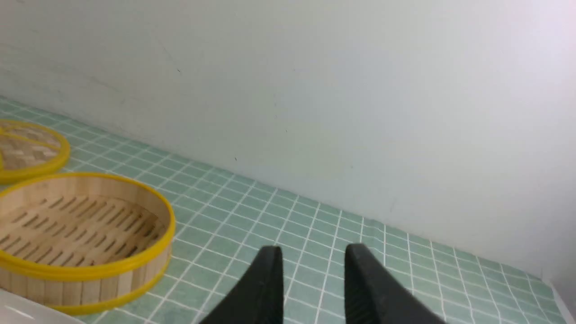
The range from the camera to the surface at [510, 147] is 0.73 metres.
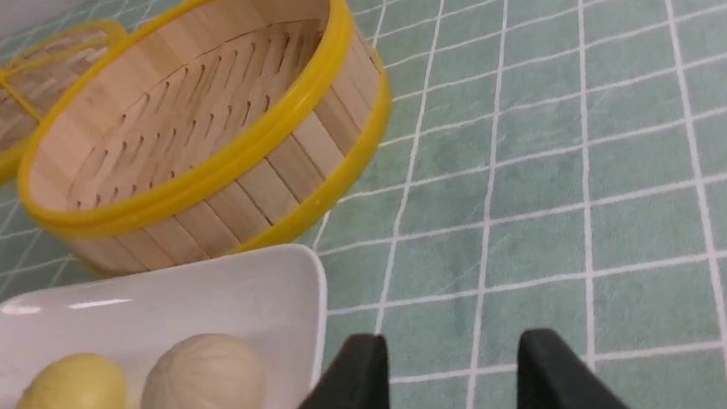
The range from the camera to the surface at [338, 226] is 0.41 metres.
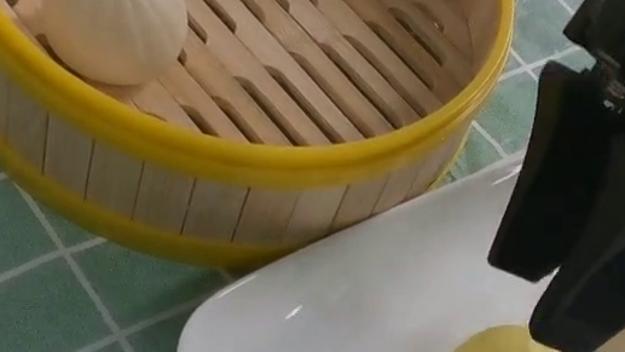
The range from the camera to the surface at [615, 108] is 0.33 metres.
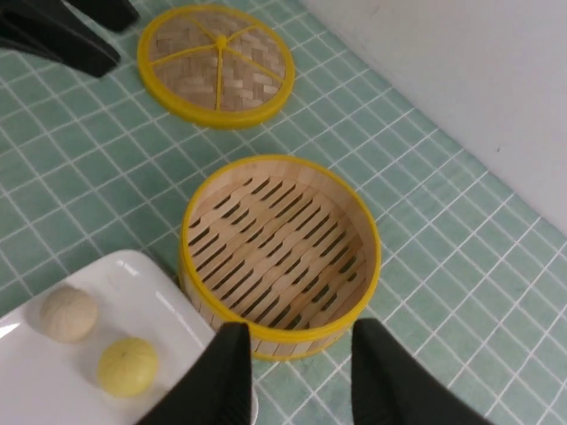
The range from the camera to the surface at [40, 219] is 0.60 metres.
